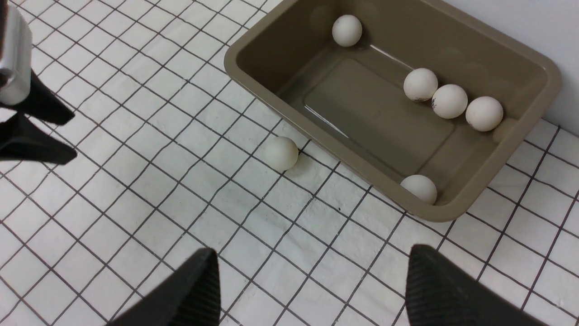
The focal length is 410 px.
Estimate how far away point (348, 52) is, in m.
0.563
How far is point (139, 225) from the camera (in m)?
0.470
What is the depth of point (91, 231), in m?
0.469
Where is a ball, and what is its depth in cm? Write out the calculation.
Position in the image: (421, 82)
Edges: (420, 68), (420, 101)
Apparent span = 101 - 68 = 33 px
Real span ~ 3.9 cm
Depth = focal length * real span / apparent span = 410 * 3.9 / 33 = 48.5 cm
